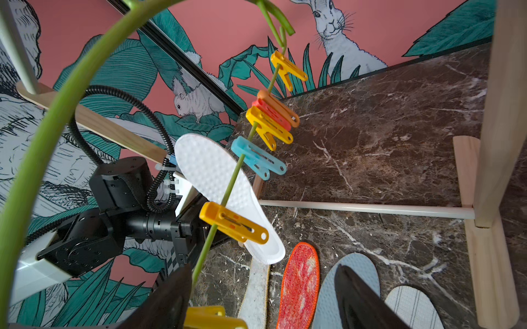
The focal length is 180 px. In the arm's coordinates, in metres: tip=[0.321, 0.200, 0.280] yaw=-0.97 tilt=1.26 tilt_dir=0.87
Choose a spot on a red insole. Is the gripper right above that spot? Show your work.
Red insole: pixel (299, 296)
Where the gripper would land: (389, 313)
Error right in the picture ~ -0.134 m
Error up in the picture ~ 0.029 m
Picture right, in the arm's axes = (cos(yaw), sin(yaw)) = (cos(-0.97), sin(-0.97)) = (0.565, -0.825)
Picture up, in the arm's axes = (-sin(yaw), cos(yaw)) = (0.825, 0.565)
Move = error right * picture right + error up * picture up = -0.134 * (0.565, -0.825) + 0.029 * (0.825, 0.565) = (-0.052, 0.127) m
Goal = tip + move = (0.321, 0.200) + (-0.052, 0.127) = (0.269, 0.327) m
Length of the move = sqrt((-0.052)**2 + 0.127**2) = 0.137 m
Lined up (within 0.02 m)? 0.137 >= 0.02, so no
